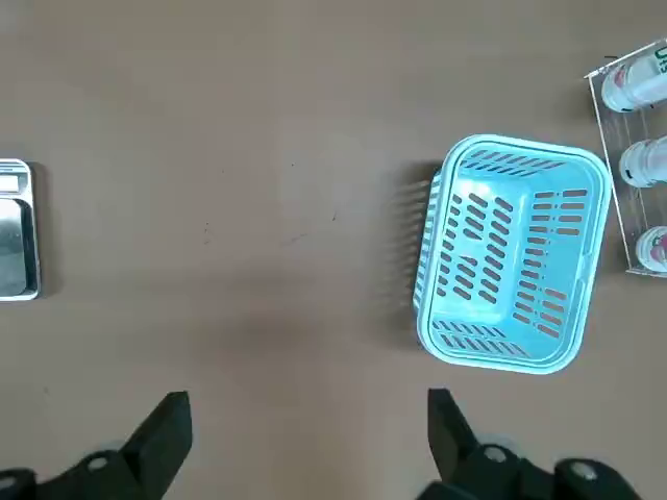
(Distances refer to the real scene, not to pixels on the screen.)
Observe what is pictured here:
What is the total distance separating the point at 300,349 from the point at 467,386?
0.272 metres

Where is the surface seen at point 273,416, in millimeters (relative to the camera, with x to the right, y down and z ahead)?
(-97, 259, 634)

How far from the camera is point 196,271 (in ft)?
2.016

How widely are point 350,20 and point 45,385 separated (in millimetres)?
726

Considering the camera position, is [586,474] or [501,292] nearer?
[586,474]

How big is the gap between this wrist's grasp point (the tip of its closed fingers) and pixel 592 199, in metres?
0.466

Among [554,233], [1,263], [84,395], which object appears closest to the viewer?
[554,233]

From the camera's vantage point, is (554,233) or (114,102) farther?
(114,102)

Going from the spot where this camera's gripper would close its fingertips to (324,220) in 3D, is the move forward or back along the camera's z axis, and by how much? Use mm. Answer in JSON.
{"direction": "forward", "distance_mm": 459}

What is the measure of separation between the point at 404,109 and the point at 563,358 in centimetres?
40.2

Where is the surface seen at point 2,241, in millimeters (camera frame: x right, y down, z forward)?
(-482, -15, 581)

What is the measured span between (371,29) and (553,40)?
0.276 metres

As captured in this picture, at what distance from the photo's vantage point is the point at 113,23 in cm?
58.4

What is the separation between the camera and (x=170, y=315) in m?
0.618

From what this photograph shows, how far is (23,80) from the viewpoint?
586 mm

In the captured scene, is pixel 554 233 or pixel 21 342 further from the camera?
pixel 21 342

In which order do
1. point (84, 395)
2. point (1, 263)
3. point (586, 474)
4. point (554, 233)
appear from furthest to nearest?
point (84, 395), point (1, 263), point (554, 233), point (586, 474)

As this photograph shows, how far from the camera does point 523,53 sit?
23.76 inches

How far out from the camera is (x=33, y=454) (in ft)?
2.058

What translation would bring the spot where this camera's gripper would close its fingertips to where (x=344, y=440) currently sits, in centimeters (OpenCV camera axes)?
(2.4, 24.6, 48.5)

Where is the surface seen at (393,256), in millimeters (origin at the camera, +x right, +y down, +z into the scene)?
(90, 8, 621)

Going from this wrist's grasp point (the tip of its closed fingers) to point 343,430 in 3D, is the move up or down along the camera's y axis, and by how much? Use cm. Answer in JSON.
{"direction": "down", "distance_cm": 23.0}

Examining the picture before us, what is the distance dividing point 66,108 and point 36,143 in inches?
2.65

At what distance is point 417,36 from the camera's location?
0.598 metres

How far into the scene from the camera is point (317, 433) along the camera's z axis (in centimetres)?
63.8

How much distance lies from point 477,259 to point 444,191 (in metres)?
0.202

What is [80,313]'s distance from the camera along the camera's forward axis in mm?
614
